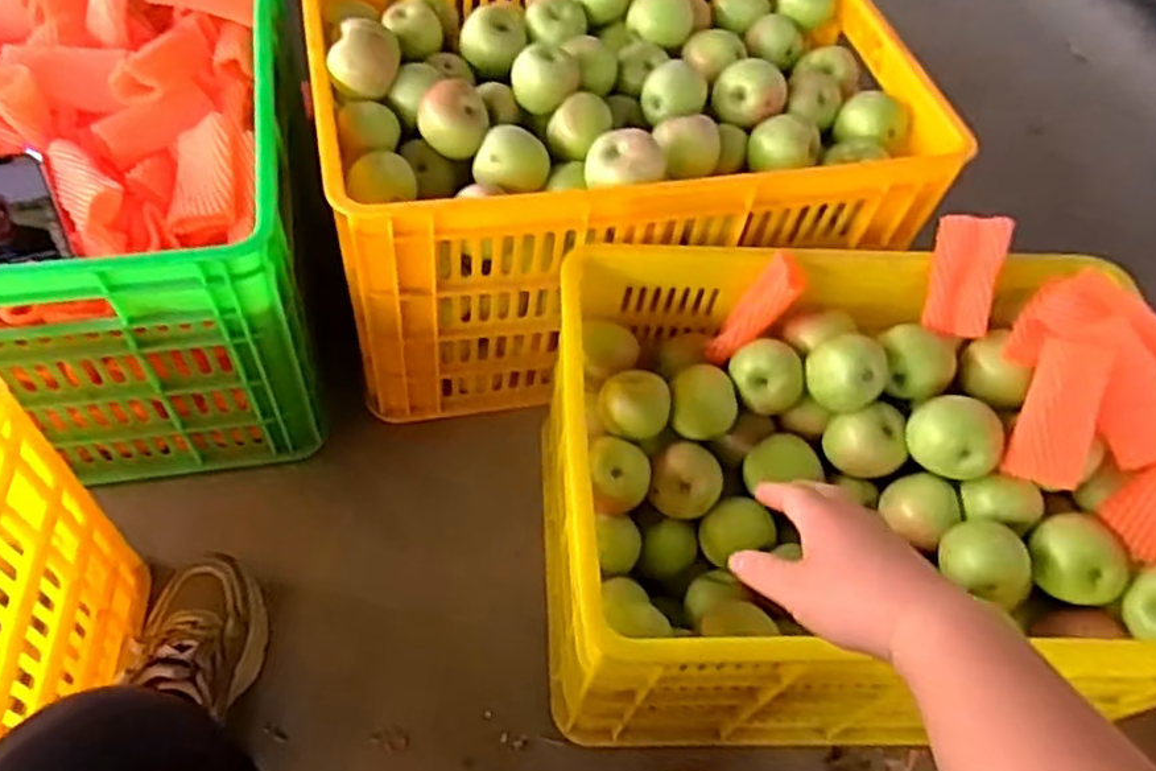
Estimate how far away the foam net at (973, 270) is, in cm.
75.2
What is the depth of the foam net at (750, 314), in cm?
75.9
